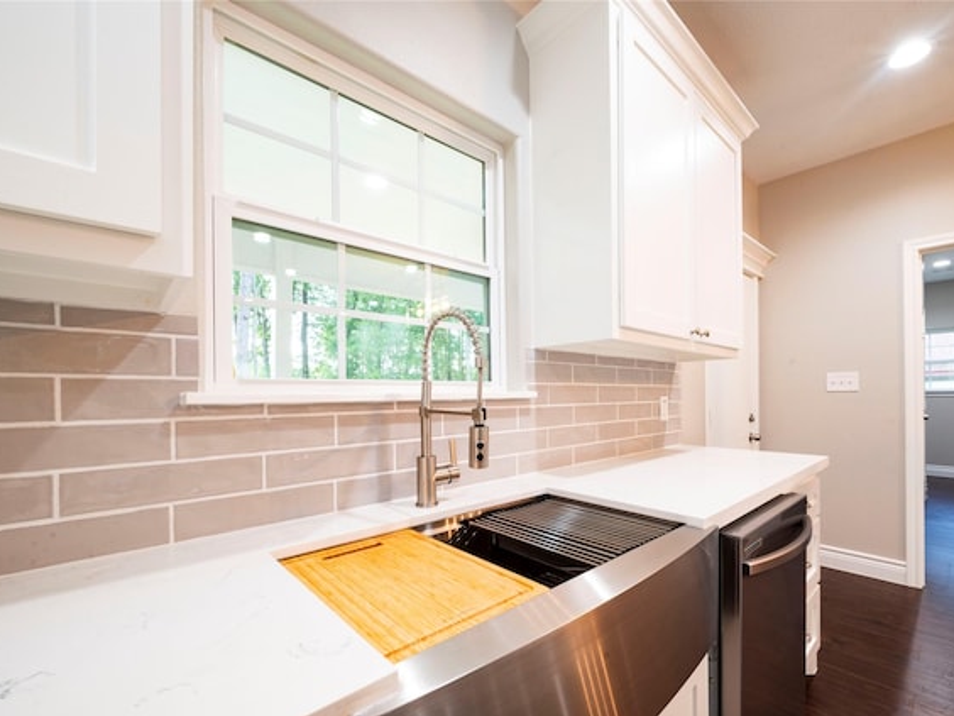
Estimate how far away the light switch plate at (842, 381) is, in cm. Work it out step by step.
Edge pixels: (826, 381), (859, 381)
Real span ~ 22.5 cm
Span in pixels = 859 - 826 = 33 px
Focal length ~ 430 px
Distance from the camera = focal length * real span / span in pixels = 430 * 22.5 / 33 = 293.2 cm
